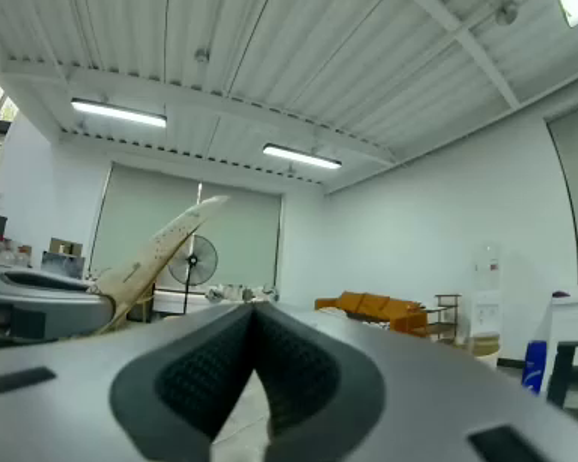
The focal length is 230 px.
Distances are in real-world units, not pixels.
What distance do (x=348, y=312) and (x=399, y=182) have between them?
7.632 feet

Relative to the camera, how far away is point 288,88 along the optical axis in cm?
216.1

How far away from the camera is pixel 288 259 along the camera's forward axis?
4.83m

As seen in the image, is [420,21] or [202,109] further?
[202,109]

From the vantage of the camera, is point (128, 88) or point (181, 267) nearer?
point (128, 88)

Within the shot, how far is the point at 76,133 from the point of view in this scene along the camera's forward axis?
9.303 feet

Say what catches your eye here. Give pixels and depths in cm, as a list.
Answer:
- tube (160,246): 19.7 cm

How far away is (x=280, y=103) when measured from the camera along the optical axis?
241.9 cm

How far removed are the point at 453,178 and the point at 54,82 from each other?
530.4cm

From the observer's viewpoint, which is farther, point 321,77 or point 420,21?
point 321,77

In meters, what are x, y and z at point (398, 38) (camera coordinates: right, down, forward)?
(1.018, -1.580, 1.469)

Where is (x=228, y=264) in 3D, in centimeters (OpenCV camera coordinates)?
(-117.3, 67.0, 436.5)

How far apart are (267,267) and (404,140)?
341.9 centimetres

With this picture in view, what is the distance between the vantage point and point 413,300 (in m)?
3.29

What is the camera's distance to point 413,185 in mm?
3442

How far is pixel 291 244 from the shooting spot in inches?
192.40

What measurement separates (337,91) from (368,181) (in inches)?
94.38

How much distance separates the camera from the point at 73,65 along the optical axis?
1.43m
